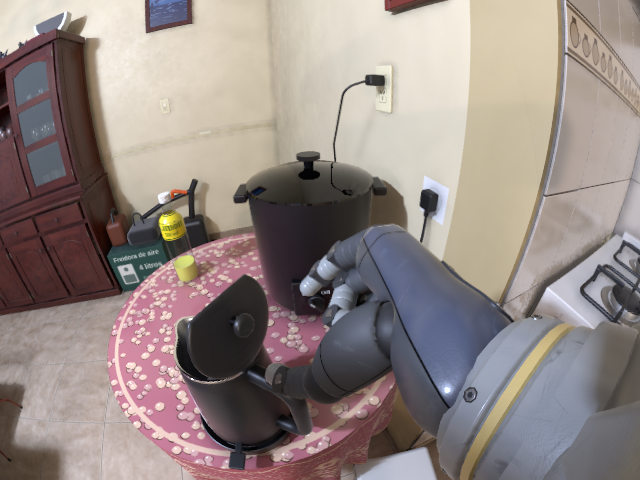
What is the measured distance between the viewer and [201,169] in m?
2.012

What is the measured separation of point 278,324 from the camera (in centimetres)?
63.0

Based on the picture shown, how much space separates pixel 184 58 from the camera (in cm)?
154.9

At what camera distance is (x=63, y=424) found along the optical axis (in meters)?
0.786

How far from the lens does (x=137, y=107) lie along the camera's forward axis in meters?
1.598

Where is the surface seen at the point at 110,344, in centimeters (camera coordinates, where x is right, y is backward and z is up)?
(-53.5, -54.1, -26.7)

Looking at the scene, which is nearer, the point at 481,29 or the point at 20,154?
the point at 481,29

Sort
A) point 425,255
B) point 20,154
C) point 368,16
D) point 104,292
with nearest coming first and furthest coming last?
1. point 425,255
2. point 368,16
3. point 20,154
4. point 104,292

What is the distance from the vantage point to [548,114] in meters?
0.247

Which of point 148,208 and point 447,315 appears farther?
point 148,208

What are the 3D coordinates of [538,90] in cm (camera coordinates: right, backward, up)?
(28.3, -24.8, 19.4)

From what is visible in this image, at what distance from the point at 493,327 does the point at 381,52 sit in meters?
0.692

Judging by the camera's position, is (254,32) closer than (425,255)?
No

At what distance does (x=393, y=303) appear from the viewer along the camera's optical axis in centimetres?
9.5

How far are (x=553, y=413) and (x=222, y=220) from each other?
2.420 meters

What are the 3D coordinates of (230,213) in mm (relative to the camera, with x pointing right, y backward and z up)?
(-755, -2275, 223)

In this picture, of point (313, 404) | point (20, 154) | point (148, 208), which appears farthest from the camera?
point (148, 208)

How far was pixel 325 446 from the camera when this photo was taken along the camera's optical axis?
381 millimetres

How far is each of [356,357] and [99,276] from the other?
7.257ft

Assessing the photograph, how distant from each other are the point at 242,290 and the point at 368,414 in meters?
0.346

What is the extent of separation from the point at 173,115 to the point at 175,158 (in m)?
0.336

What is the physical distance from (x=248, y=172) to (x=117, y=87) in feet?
4.205

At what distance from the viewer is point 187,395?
45.5cm
